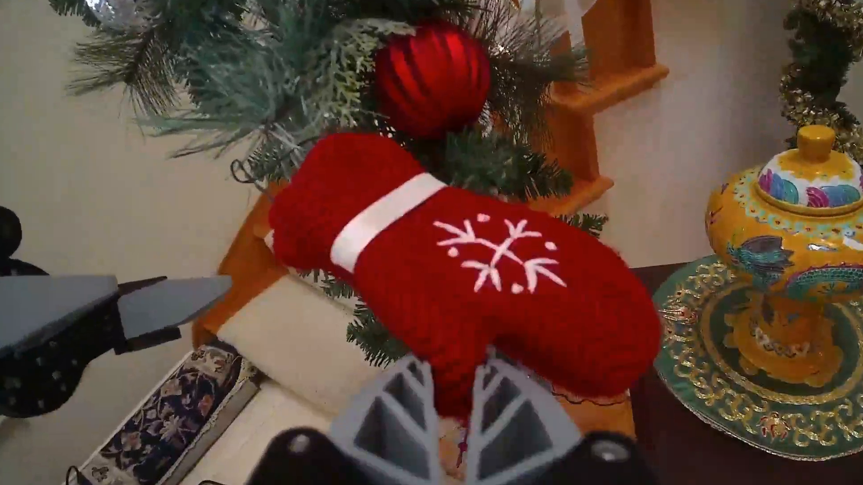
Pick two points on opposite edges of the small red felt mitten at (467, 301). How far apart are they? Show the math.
Physical size ≈ 12.2 cm
Endpoints: (271, 208), (636, 382)
Apparent size = sqrt((636 - 271)^2 + (382 - 208)^2) = 404 px
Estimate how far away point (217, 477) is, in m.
1.246
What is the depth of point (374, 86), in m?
0.265
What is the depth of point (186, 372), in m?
1.463
